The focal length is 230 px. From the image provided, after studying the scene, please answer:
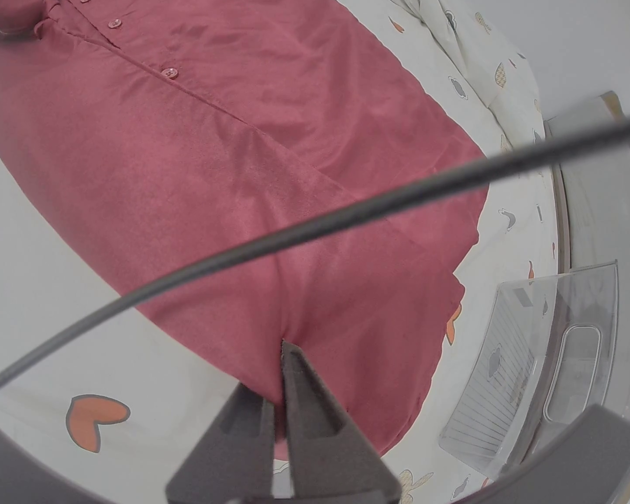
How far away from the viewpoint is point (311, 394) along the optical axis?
68mm

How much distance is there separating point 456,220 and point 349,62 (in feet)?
0.559

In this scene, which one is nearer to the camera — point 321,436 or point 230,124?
point 321,436

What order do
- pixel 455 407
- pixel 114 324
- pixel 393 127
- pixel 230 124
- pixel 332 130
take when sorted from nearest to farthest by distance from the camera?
1. pixel 114 324
2. pixel 230 124
3. pixel 332 130
4. pixel 393 127
5. pixel 455 407

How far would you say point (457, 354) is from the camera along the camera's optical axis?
0.668ft

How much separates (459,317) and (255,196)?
22.0cm

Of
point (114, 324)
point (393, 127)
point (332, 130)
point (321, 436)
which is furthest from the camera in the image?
point (393, 127)

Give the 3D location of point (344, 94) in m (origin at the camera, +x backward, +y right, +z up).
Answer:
(-0.155, 0.027, 0.123)

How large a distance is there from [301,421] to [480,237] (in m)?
0.267

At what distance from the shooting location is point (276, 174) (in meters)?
0.124

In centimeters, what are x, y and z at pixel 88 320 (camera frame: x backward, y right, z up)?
(-8.0, -11.5, -3.9)

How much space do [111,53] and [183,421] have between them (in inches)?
9.61

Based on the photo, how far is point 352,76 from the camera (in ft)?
0.529

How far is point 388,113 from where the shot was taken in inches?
6.75

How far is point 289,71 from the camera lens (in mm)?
139

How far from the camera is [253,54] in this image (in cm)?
12.8

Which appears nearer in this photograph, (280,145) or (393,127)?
(280,145)

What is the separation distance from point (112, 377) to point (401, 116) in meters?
0.280

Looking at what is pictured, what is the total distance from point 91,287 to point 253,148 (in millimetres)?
120

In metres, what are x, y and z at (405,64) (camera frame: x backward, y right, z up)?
(-0.226, 0.124, 0.233)

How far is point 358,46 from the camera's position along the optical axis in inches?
6.77

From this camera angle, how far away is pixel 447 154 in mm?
197

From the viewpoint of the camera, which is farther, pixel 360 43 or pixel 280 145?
pixel 360 43
